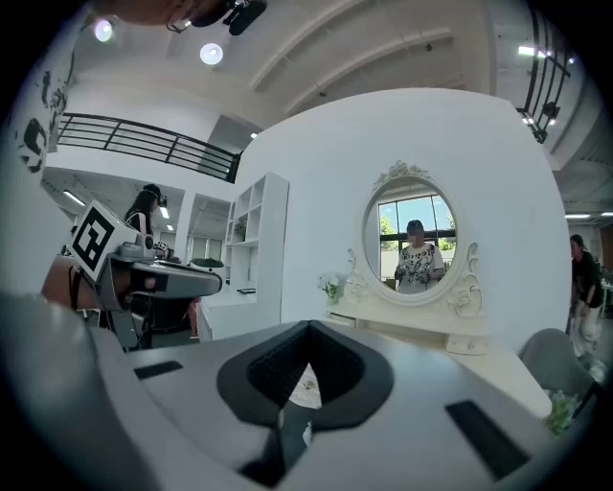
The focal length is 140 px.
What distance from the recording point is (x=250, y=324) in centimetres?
101.3

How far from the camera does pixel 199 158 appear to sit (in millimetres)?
2777

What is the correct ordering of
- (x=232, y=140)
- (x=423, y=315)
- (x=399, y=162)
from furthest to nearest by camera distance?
(x=232, y=140), (x=399, y=162), (x=423, y=315)

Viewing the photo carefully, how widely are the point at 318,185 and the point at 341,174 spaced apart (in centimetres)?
21.7

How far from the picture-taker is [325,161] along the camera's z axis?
1.087 m

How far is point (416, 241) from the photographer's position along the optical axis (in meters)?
0.605

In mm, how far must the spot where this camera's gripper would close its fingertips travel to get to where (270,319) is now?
1221

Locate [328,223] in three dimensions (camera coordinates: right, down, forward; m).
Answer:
(0.140, -0.170, 0.994)

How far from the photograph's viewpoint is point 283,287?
124.3 cm

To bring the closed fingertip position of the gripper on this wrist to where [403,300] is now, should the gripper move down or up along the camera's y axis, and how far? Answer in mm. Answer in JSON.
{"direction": "down", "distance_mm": 184}

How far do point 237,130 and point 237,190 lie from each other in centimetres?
265.7

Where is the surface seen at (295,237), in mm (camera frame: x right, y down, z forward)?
(-106, -93, 1216)

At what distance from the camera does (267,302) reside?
44.95 inches

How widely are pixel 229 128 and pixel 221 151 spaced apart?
1187 millimetres

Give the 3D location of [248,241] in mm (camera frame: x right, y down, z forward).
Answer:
(-549, -66, 1279)

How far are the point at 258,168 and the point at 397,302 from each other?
2.496m

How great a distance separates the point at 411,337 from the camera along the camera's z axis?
498 millimetres

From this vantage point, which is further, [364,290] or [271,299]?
[271,299]

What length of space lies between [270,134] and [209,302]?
103.16 inches

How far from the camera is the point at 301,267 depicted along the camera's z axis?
112.5 centimetres

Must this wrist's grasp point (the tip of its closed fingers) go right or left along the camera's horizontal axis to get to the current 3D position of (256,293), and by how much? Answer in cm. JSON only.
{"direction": "left", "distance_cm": 40.1}

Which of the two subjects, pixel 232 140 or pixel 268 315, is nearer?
pixel 268 315

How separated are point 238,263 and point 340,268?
1.217 m

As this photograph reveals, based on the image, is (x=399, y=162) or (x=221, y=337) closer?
(x=399, y=162)

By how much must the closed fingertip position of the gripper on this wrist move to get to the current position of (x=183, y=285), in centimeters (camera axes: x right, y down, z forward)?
(-13.4, -1.1, 2.5)

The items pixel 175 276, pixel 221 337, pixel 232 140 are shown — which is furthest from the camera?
pixel 232 140

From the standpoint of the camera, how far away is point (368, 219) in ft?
2.546
